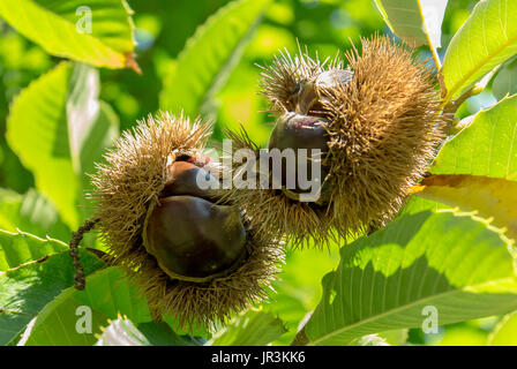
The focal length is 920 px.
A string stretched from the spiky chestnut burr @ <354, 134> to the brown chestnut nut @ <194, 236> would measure 5 cm.
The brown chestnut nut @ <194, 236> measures 3 cm across.
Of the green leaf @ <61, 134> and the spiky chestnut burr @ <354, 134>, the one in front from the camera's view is the spiky chestnut burr.
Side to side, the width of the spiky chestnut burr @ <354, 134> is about 6 cm.
